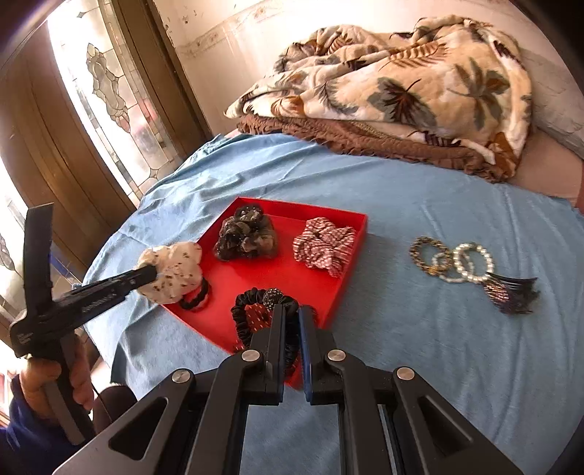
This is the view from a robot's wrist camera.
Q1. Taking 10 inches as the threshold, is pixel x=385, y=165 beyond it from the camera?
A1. yes

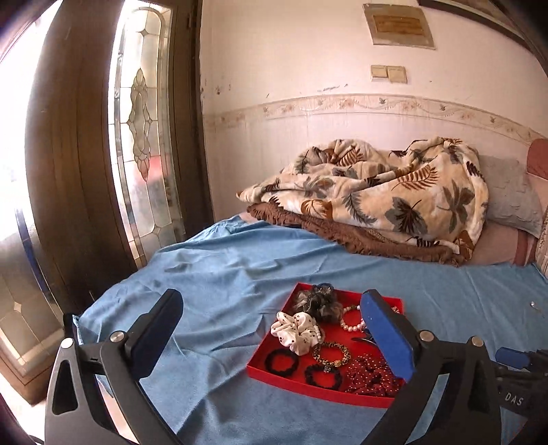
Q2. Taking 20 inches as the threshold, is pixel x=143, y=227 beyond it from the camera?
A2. yes

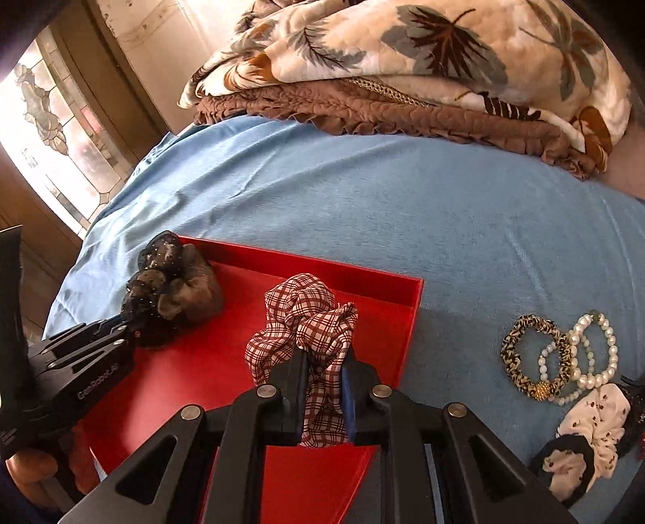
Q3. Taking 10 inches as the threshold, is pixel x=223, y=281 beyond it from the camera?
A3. no

